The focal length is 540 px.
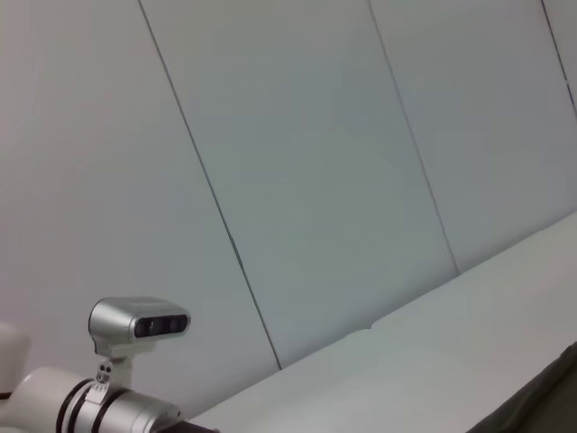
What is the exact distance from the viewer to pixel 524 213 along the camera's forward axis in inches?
43.19

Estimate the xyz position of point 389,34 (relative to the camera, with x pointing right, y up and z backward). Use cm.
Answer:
(17.1, 32.7, -97.8)

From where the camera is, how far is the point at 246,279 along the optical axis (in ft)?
2.882

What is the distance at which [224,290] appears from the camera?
865mm

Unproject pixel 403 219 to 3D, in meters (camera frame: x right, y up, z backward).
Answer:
(0.200, -0.002, -0.993)

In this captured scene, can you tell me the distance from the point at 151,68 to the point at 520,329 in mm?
633

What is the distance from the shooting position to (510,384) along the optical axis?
58.8 cm

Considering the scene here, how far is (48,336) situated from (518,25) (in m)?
1.005

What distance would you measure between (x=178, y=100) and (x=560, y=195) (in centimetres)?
78.8

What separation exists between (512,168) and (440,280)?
0.273 meters

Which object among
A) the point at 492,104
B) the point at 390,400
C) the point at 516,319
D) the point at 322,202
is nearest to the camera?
the point at 390,400

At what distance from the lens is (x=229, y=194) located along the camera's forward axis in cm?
86.7

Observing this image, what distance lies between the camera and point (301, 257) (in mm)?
916

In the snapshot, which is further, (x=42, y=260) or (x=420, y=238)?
(x=420, y=238)

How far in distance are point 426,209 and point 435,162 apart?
0.090 m

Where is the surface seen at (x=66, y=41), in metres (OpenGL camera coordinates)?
(-0.319, 0.248, -0.774)

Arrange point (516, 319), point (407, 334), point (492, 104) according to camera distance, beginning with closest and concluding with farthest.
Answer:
point (516, 319) → point (407, 334) → point (492, 104)

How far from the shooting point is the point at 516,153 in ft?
3.569

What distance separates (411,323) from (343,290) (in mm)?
134

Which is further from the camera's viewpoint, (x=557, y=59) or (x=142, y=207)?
(x=557, y=59)

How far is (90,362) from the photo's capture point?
790mm

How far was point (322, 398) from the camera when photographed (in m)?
0.728

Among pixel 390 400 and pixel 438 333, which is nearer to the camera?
pixel 390 400
